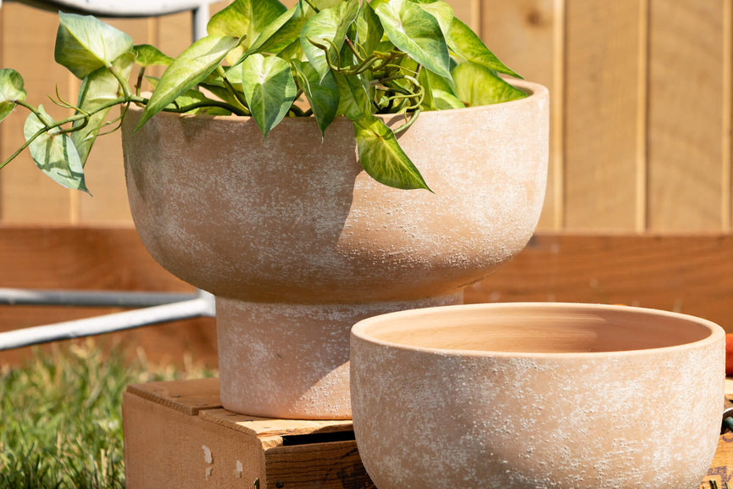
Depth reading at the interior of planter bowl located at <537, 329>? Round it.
120 centimetres

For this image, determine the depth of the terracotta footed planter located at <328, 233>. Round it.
115 centimetres

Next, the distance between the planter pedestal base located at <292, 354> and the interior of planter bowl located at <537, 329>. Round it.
17 centimetres

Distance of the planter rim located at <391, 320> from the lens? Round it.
114 centimetres

